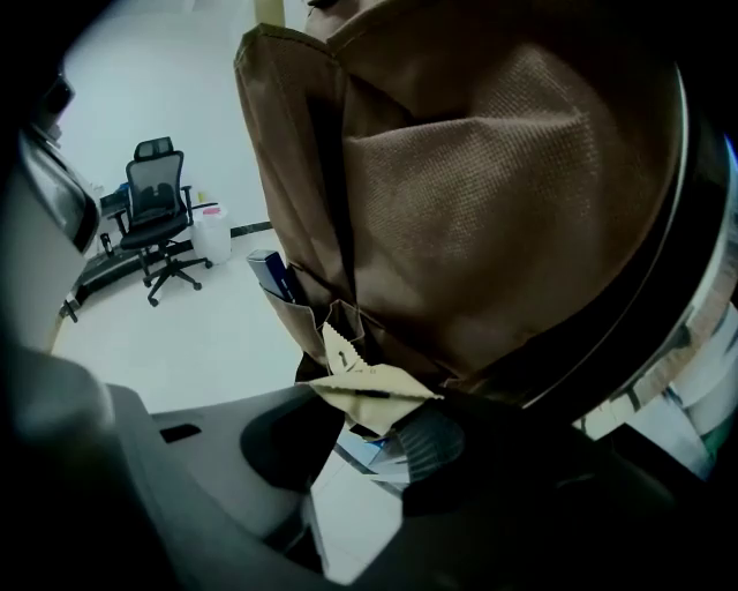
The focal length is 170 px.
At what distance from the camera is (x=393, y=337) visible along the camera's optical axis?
0.444 ft

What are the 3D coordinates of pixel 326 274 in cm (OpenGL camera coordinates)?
(-3.7, 1.6, -14.1)

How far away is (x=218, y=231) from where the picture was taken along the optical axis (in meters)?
1.184

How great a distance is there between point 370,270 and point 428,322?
4.4 centimetres

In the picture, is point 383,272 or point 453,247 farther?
point 383,272

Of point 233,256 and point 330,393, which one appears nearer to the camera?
point 330,393

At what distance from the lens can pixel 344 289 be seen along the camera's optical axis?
0.141 metres

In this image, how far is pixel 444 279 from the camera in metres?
0.068

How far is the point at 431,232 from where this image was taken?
0.059 meters

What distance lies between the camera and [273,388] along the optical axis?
625 mm

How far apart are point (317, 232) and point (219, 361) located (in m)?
0.937

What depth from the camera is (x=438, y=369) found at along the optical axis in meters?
0.122

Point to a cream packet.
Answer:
(371, 388)

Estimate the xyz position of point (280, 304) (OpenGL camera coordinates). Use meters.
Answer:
(-0.093, -0.011, -0.167)

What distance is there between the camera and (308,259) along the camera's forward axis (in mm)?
142

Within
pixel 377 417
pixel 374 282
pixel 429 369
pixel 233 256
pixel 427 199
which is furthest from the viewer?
pixel 233 256

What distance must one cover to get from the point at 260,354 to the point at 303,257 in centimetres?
82.8

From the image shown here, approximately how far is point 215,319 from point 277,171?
116.7 centimetres
